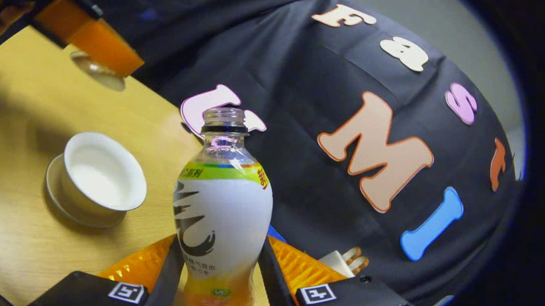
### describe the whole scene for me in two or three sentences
a gripper with orange fingers is around an open plastic bottle with a white, green and yellow label, and a white cup sits on a light wooden table to the left. another orange gripper reaches in from the top left. behind it all is a black cloth with colorful letter cutouts on it.

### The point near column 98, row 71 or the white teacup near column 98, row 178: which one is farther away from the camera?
the white teacup

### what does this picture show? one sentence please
it's a wrist camera view of a robot-style gripper at a drink bottle beside a white cup on a wooden table, with a black cloth covered in colorful letters behind.

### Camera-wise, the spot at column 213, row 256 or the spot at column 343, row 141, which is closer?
the spot at column 213, row 256

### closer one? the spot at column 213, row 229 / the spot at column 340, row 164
the spot at column 213, row 229

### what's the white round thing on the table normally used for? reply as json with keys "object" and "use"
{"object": "cup", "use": "holding drinks such as tea"}

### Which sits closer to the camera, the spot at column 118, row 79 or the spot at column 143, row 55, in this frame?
the spot at column 118, row 79

